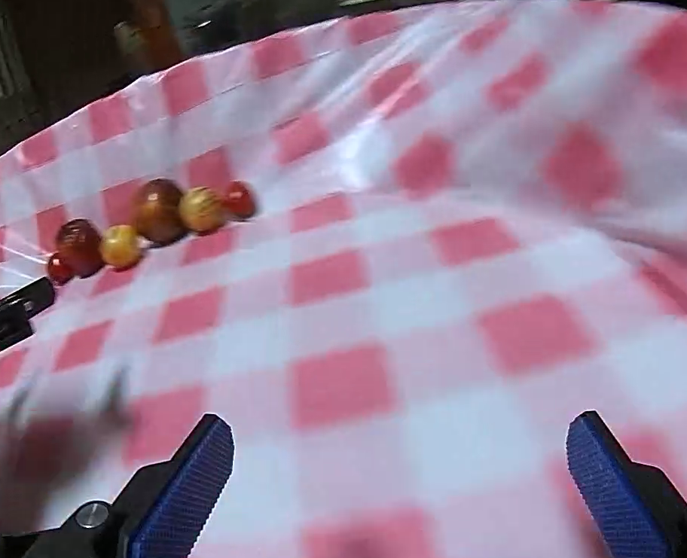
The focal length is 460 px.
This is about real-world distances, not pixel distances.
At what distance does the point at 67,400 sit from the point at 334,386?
22.0cm

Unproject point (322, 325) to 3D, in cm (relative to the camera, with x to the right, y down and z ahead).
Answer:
(-1.4, 3.0, 30.4)

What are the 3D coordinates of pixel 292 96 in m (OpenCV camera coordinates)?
(-0.060, -0.200, 0.484)

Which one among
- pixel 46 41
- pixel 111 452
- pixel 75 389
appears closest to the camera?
pixel 111 452

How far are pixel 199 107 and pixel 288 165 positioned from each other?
12.8 centimetres

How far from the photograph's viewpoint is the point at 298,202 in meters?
0.47

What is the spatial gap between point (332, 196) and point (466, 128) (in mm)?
153

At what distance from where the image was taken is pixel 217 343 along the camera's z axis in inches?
12.45

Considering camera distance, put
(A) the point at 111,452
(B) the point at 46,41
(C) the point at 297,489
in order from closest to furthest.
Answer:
1. (C) the point at 297,489
2. (A) the point at 111,452
3. (B) the point at 46,41

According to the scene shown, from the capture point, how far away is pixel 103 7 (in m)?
2.51

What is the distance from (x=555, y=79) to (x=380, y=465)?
28.8cm

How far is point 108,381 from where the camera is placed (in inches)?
12.37

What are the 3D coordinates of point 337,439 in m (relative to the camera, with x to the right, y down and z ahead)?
(-0.004, 0.081, 0.226)

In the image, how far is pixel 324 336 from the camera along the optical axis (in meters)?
0.29

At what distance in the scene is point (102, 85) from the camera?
9.130 feet

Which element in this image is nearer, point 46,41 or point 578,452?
point 578,452

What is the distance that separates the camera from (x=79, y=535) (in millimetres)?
64

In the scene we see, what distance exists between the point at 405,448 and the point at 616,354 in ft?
0.41

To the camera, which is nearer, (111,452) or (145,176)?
(111,452)

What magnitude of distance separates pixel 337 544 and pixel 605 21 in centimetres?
35.3

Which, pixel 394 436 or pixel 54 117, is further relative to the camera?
pixel 54 117

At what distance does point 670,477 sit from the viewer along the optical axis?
15.3cm

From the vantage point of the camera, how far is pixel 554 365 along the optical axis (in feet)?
0.74
